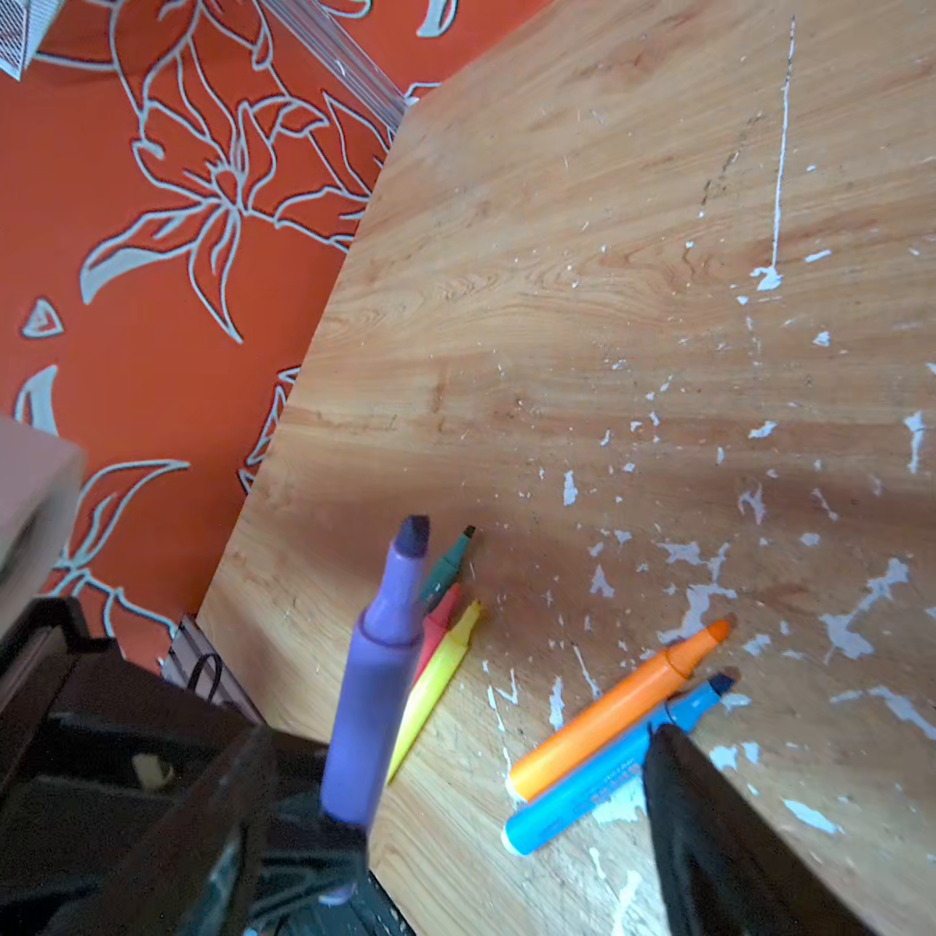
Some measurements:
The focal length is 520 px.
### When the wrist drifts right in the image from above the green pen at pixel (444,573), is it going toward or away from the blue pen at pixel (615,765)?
Toward.

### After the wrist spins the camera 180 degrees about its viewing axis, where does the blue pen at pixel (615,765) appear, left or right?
Left.

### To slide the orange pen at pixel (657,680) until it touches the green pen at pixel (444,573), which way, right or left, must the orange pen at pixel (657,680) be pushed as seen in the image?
Left.

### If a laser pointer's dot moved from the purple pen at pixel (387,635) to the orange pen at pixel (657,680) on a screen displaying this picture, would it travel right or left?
Right.

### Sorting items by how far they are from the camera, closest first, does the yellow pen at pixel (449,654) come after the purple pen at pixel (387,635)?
Yes.

